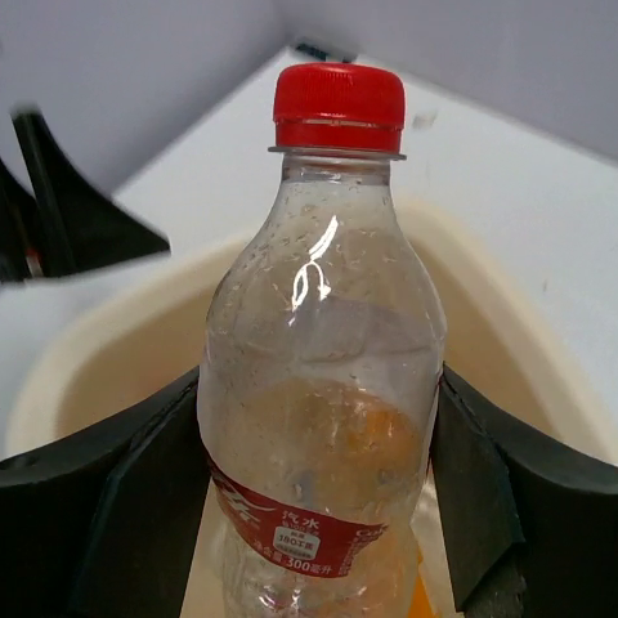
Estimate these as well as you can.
The separation between the fingertips and the bottle at (327, 327) measures five centimetres.
